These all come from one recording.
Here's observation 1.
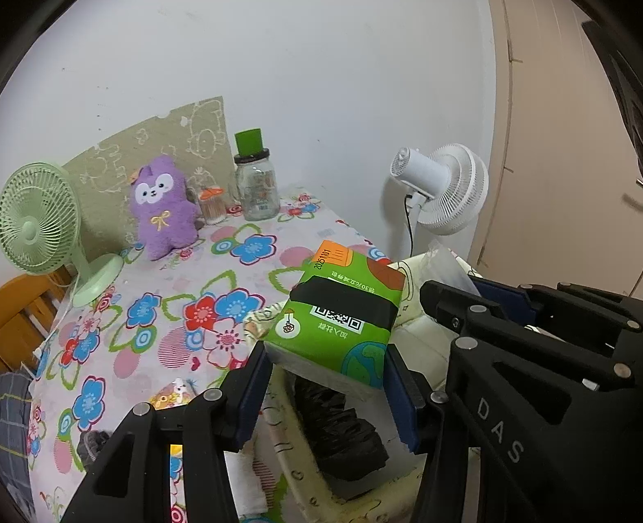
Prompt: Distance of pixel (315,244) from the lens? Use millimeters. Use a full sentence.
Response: Pixel (315,244) has a depth from the camera of 423 millimeters.

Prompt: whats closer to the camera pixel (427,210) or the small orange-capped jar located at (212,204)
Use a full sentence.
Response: Of the small orange-capped jar located at (212,204) and pixel (427,210), the one nearer the lens is the small orange-capped jar located at (212,204).

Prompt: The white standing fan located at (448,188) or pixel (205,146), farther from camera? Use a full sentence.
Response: Checking the white standing fan located at (448,188) against pixel (205,146), the farther from the camera turns out to be the white standing fan located at (448,188).

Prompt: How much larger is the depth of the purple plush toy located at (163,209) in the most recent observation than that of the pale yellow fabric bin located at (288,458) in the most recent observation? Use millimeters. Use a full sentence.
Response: The camera's distance to the purple plush toy located at (163,209) in the most recent observation is greater than its distance to the pale yellow fabric bin located at (288,458) in the most recent observation by 327 millimeters.

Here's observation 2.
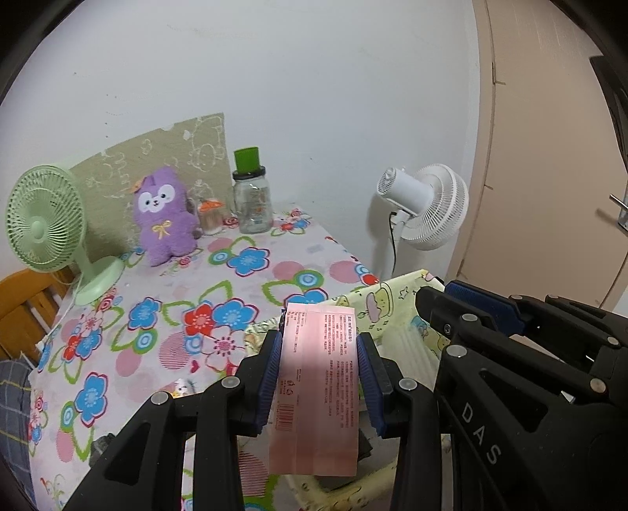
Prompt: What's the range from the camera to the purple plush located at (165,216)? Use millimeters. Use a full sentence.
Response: The z-distance from the camera to the purple plush located at (165,216) is 432 millimeters.

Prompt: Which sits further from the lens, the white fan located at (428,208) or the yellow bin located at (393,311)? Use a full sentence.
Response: Between the white fan located at (428,208) and the yellow bin located at (393,311), the one that lies farther from the camera is the white fan.

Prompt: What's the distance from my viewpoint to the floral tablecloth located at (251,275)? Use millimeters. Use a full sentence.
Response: Relative to the camera, the floral tablecloth located at (251,275) sits at a depth of 413 millimeters.

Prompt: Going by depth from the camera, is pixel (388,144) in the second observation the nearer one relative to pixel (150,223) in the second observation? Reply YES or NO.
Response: NO

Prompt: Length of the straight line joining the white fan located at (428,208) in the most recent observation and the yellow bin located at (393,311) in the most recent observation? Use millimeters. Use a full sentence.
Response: The estimated distance from the yellow bin located at (393,311) in the most recent observation to the white fan located at (428,208) in the most recent observation is 532 millimeters.

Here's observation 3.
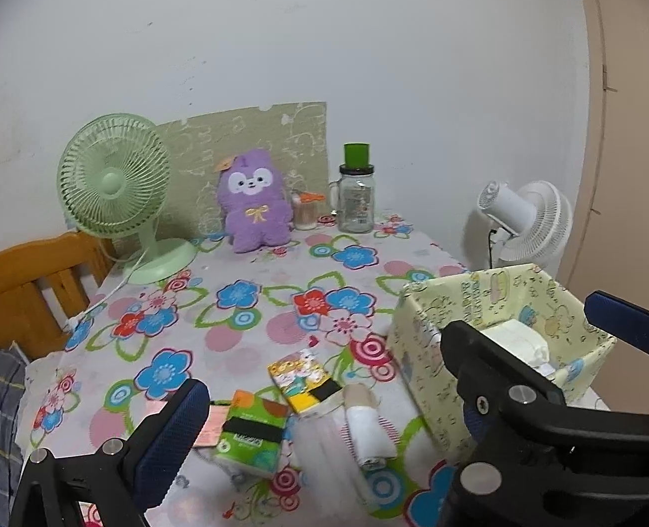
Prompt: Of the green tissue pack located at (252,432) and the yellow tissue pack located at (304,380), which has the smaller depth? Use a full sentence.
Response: Comparing how far the green tissue pack located at (252,432) and the yellow tissue pack located at (304,380) are from the camera, the nearer is the green tissue pack.

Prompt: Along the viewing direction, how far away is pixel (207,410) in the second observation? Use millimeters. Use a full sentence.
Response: The distance from the camera to pixel (207,410) in the second observation comes out to 61 millimeters.

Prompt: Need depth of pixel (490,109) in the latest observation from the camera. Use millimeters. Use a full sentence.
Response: Pixel (490,109) in the latest observation is at a depth of 737 millimeters.

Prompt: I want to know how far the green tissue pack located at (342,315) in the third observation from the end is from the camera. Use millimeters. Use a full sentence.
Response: The camera is separated from the green tissue pack located at (342,315) in the third observation from the end by 108 millimeters.

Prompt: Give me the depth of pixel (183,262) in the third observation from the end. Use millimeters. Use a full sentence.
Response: Looking through the camera, pixel (183,262) in the third observation from the end is about 420 millimeters away.

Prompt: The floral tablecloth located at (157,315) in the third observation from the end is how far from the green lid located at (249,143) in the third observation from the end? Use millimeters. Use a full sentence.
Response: The distance separating the green lid located at (249,143) in the third observation from the end and the floral tablecloth located at (157,315) in the third observation from the end is roughly 343 millimeters.

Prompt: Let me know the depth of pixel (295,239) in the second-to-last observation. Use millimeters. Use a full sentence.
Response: Judging by eye, pixel (295,239) in the second-to-last observation is 504 millimeters from the camera.

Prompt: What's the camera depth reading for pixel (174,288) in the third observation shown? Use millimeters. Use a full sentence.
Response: The distance from the camera to pixel (174,288) in the third observation shown is 502 millimeters.

